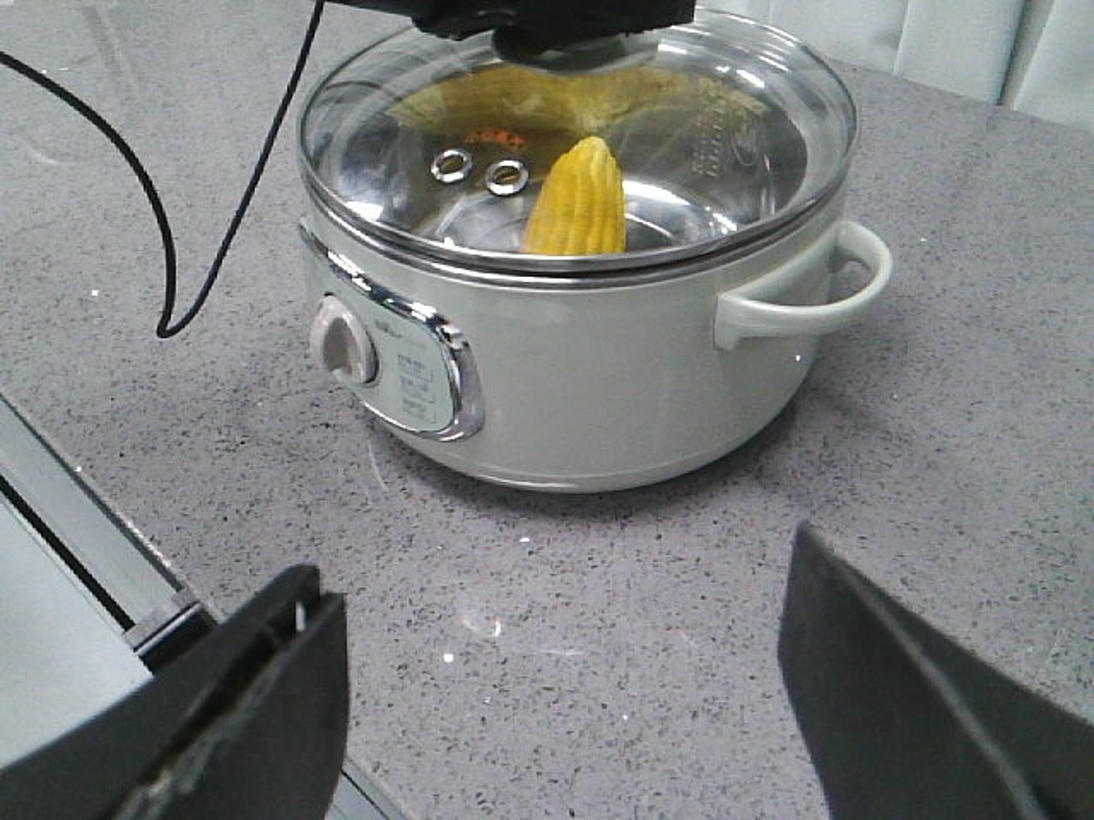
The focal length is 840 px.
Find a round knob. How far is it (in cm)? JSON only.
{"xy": [339, 342], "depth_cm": 35.1}
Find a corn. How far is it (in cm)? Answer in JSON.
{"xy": [575, 221], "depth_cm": 39.6}
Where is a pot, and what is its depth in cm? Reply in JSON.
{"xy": [617, 368], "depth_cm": 31.6}
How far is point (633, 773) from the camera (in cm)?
30.9
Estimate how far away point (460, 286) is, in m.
0.30
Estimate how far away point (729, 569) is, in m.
0.37
